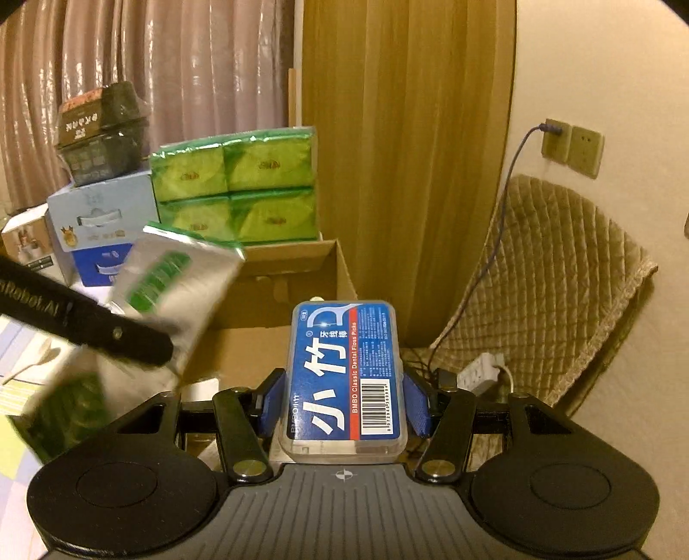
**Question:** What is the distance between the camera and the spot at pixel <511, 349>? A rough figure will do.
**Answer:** Looks like 62 centimetres.

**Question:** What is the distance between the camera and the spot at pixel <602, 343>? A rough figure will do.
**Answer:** Looks like 39 centimetres.

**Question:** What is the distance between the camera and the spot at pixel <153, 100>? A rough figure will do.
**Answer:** Looks like 109 centimetres.

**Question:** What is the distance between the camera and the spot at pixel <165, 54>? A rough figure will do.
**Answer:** Looks like 98 centimetres.

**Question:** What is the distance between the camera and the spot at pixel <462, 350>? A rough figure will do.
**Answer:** Looks like 80 centimetres.

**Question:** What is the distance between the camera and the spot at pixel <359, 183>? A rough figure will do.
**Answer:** Looks like 69 centimetres.

